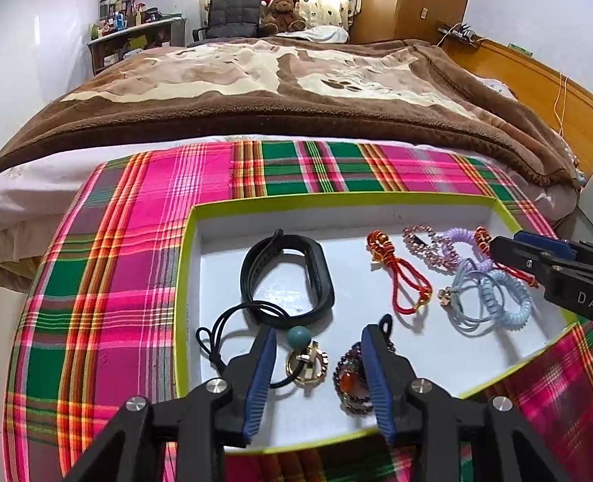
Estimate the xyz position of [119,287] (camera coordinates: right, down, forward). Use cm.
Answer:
(-12.7, 3.0, 16.6)

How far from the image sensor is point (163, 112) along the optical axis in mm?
390

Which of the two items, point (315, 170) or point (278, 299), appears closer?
point (278, 299)

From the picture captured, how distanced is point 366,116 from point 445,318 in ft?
1.245

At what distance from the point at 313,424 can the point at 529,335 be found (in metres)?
0.185

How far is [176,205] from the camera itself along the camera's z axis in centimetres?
22.8

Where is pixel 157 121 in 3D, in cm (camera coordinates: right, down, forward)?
(-22.7, -19.7, 38.2)

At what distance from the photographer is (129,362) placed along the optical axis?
0.434 feet

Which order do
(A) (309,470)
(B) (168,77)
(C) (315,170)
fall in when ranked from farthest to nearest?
(B) (168,77)
(C) (315,170)
(A) (309,470)

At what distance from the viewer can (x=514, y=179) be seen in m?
0.499

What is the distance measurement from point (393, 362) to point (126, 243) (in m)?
0.207

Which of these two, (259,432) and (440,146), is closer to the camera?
(259,432)

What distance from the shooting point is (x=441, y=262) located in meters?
0.196

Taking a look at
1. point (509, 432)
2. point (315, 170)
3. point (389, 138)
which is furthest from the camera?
point (389, 138)

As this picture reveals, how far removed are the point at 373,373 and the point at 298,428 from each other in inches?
2.40

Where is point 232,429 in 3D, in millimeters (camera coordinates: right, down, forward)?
(-18, 50, 61)

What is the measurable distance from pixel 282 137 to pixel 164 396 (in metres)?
0.386

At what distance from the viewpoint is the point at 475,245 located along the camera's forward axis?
0.215 metres

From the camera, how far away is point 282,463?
0.345ft

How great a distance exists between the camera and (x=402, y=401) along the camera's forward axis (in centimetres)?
6.7

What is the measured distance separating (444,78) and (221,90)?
43.05 inches

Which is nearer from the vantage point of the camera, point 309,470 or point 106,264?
point 309,470

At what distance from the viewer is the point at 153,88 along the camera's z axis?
1.895 feet
